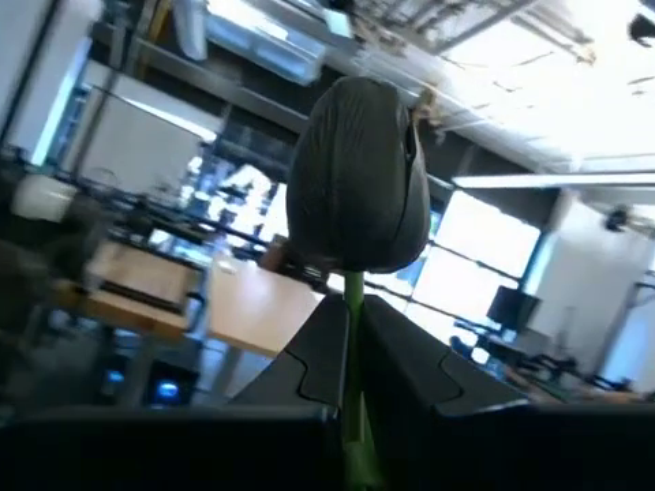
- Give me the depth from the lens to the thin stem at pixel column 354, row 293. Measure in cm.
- 10.2 cm, roughly.
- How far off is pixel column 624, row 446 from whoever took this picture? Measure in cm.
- It's about 3.5 cm away.
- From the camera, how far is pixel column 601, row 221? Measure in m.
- Estimated at 4.425 m.
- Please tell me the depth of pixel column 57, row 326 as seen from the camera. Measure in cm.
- Approximately 288.6 cm.
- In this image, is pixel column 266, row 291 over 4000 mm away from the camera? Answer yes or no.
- No
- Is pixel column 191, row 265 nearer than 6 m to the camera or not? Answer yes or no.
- Yes
